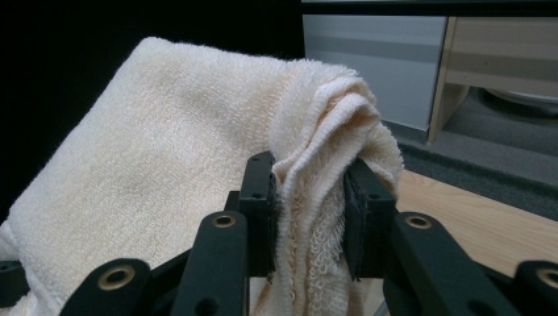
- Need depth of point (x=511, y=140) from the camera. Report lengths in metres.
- Roughly 1.341m from the viewpoint.
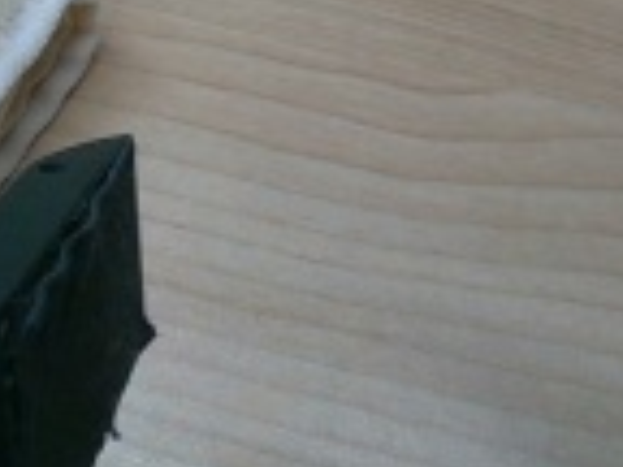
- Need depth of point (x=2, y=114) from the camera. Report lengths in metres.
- Roughly 0.152m from the viewpoint.
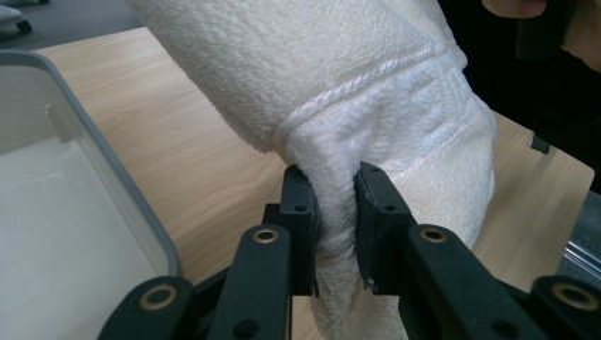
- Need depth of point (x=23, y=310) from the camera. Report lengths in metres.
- Roughly 0.200m from the viewpoint.
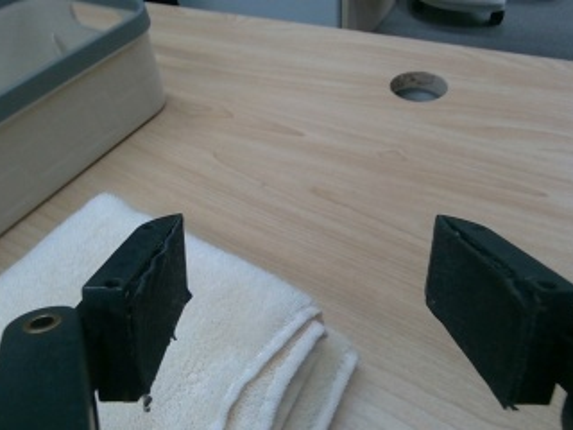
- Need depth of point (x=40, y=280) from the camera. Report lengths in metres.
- Roughly 0.176m from the viewpoint.
